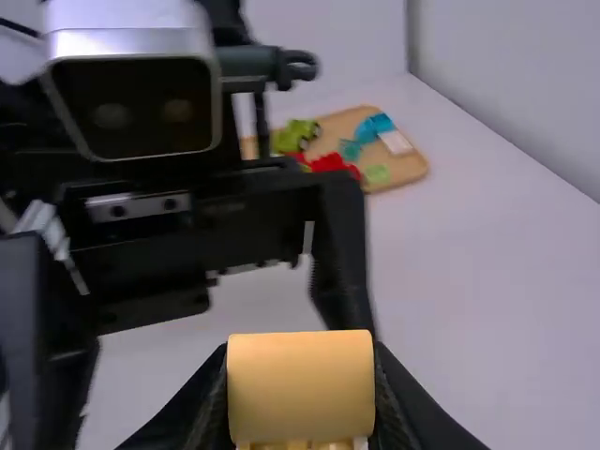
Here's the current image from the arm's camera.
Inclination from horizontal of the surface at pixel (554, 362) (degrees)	0°
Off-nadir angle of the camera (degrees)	50°
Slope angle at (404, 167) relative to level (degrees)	0°
